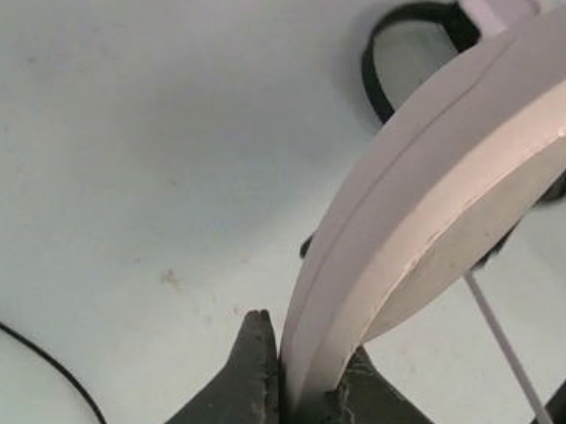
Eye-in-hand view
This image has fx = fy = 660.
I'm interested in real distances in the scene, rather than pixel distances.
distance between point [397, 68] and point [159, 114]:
21.4 centimetres.
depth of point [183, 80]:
52.3 centimetres.
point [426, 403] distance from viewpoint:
49.2 centimetres.
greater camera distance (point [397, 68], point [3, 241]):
Point [397, 68].
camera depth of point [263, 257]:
49.4 centimetres.
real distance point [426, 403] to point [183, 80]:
31.1 centimetres.
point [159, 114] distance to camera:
50.8 centimetres.
